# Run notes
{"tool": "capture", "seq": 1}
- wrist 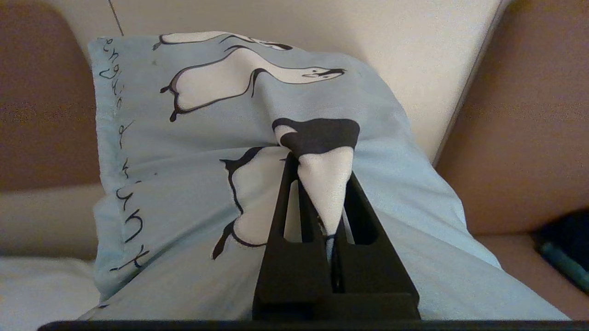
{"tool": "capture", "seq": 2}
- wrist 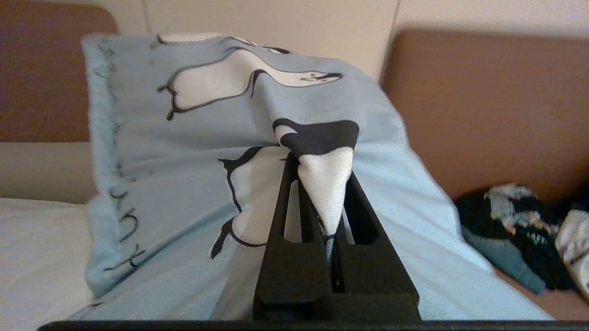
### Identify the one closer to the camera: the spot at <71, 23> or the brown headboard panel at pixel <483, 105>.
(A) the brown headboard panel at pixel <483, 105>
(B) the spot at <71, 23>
B

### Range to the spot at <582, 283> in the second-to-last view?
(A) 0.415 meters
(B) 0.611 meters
B

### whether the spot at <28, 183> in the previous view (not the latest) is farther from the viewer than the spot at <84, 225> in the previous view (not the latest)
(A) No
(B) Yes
A

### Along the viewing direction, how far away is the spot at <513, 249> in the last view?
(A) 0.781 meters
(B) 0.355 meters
A

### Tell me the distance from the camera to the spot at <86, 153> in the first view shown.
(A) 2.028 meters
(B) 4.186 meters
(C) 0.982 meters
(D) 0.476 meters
D

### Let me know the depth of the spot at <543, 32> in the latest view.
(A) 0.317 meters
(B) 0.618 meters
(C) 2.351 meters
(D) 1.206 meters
B

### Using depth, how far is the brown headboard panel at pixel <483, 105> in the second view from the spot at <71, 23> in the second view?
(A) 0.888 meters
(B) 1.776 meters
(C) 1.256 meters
A

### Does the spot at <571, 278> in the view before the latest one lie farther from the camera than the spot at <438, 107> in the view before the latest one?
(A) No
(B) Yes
B

